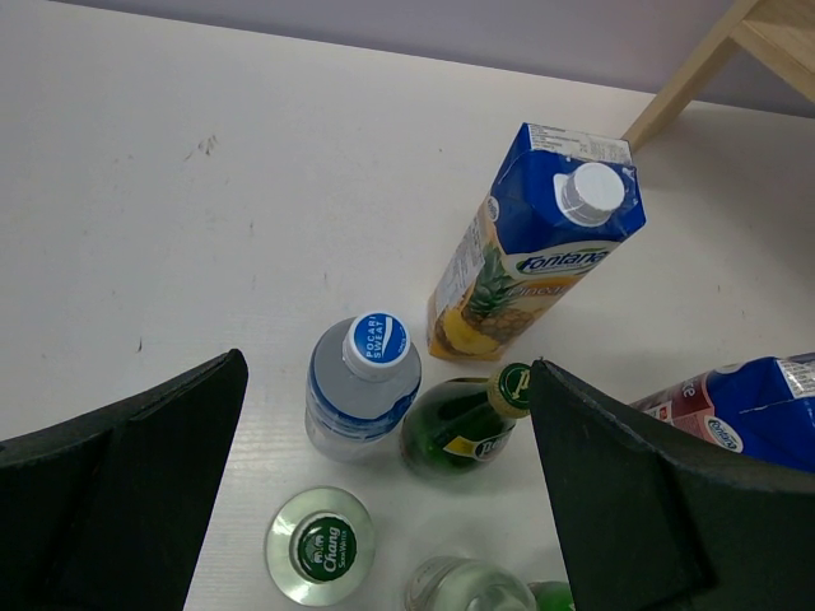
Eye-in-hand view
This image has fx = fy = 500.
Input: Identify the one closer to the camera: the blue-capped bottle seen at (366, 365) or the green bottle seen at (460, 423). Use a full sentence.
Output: Comparing how far the blue-capped bottle seen at (366, 365) and the green bottle seen at (460, 423) are from the camera, the nearer is the blue-capped bottle.
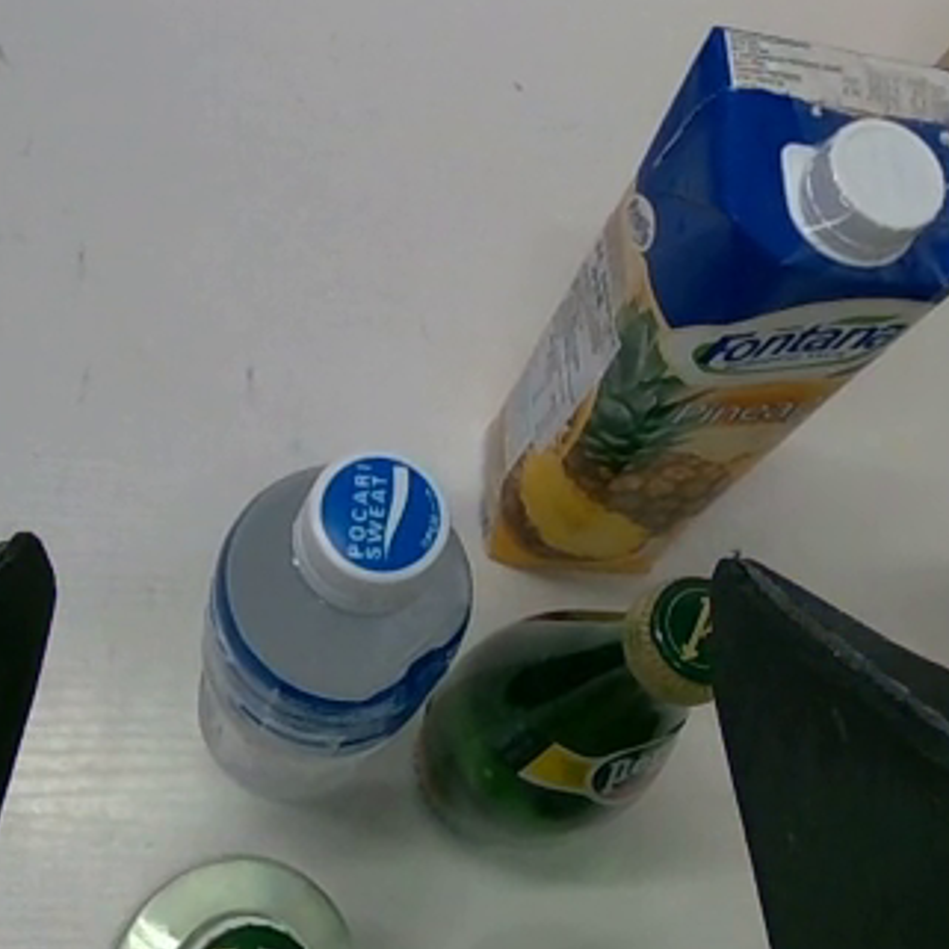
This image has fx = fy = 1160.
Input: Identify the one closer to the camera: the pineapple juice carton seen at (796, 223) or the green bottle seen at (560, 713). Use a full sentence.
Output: Comparing how far the pineapple juice carton seen at (796, 223) and the green bottle seen at (560, 713) are from the camera, the nearer is the pineapple juice carton.
